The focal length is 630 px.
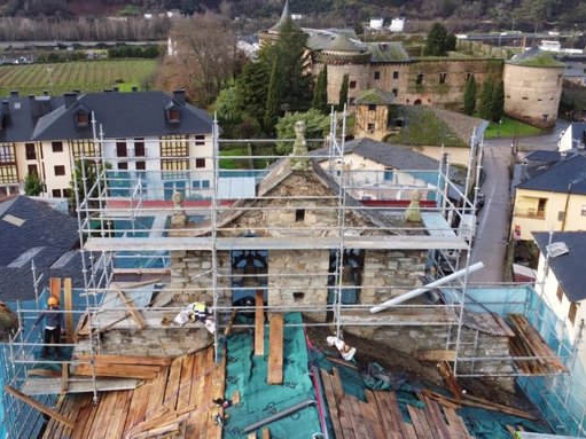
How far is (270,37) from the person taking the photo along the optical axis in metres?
66.3

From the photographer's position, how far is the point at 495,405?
14.3 meters

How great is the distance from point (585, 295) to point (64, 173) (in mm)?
34563

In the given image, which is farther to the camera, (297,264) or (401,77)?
(401,77)

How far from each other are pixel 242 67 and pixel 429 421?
52.0 meters

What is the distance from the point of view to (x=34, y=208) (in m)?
30.9

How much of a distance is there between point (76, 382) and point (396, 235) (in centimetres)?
781

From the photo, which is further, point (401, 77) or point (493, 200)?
point (401, 77)

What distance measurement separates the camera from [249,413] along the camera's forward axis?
11613mm

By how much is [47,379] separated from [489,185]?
38566 millimetres

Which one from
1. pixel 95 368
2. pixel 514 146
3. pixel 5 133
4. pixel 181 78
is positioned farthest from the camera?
pixel 181 78

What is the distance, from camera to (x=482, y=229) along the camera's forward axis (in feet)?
123

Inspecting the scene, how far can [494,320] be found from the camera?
1578cm

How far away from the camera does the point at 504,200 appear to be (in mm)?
43065

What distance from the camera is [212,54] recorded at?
64.6 m

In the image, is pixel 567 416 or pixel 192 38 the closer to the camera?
pixel 567 416

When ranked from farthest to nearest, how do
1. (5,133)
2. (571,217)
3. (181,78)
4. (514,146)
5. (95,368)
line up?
1. (181,78)
2. (514,146)
3. (5,133)
4. (571,217)
5. (95,368)

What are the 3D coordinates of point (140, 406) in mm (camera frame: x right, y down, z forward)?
(-3192, 3911, 13205)

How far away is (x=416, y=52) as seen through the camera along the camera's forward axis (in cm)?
7275

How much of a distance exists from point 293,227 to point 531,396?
782cm

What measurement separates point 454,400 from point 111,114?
35.8m

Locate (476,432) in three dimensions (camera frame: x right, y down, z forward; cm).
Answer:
(375, 436, 1300)

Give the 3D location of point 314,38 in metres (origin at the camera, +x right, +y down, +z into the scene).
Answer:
(2.15, -17.90, 62.64)
